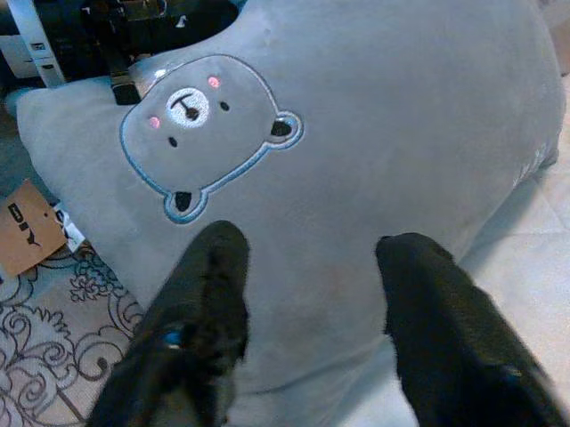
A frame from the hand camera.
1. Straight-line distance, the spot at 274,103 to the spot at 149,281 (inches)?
4.0
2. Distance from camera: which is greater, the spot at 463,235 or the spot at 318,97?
spot at 463,235
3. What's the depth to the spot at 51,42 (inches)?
6.9
